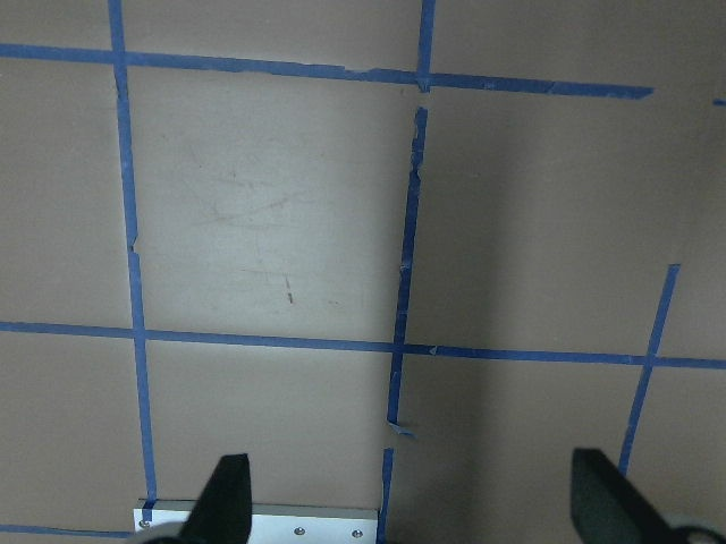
If I drew a straight line from the spot at pixel <369, 134> to the spot at pixel <248, 452>, how long would it be in cm? Roughly is fine. Say it as you would aloud.
thirty-three centimetres
If I drew a straight line from the spot at pixel <541, 142> to the spot at pixel <314, 156>, how long would it be in cm? Roughly is fine. Say it as you would aloud.
nineteen centimetres
If I drew a straight line from the spot at pixel <431, 164> to the spot at pixel <424, 508>, how long would it be in cm? Roughly is fine. Say it as you would aloud.
thirty-six centimetres
Give me the range from the camera to the spot at pixel <314, 156>. Give it in cm. Roughly is fine. Say it as you would aloud.
forty-four centimetres
Tell me how far into the scene the spot at pixel <431, 164> sits, measured from the camera. Give it in cm. Roughly is fine. Say it as you would aloud.
forty-four centimetres
Compute the depth of the spot at pixel <424, 508> in camera coordinates. Give it in cm. Roughly is fine. Say it as you would aloud.
fifty-six centimetres
please estimate depth for the spot at pixel <248, 452>
Give it in cm. Roughly is fine. Say it as you would aloud.
fifty-three centimetres
